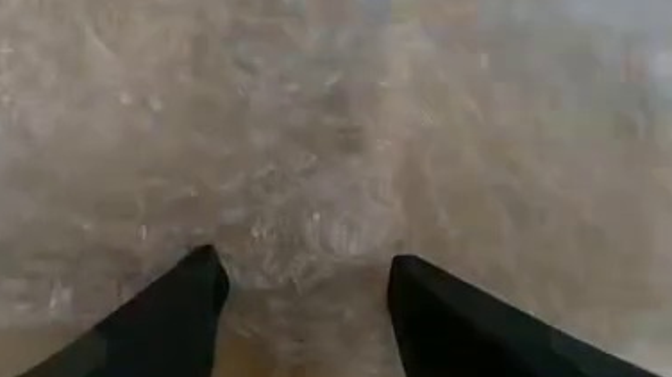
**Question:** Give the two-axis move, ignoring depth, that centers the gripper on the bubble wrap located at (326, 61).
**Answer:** right 0.1 centimetres, up 4.2 centimetres

